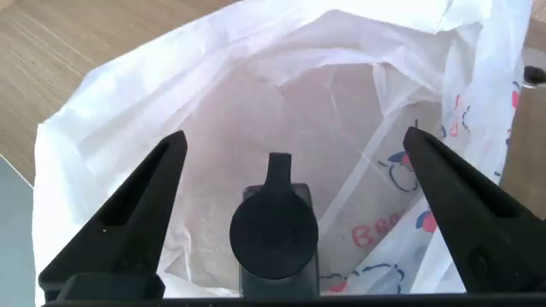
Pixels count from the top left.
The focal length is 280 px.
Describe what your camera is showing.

My black gripper is over an open white plastic-looking bag with red and blue printing, which lies on a wood-grain surface.

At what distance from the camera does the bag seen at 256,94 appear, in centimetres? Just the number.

24.5

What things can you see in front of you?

A white printed bag, a wooden surface, black gripper parts

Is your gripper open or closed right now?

My gripper is open, with its two black fingers spread wide apart.

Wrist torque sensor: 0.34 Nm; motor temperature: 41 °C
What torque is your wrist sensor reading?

My wrist torque sensor reads 0.34 Nm.

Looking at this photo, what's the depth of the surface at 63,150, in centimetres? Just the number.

14.0

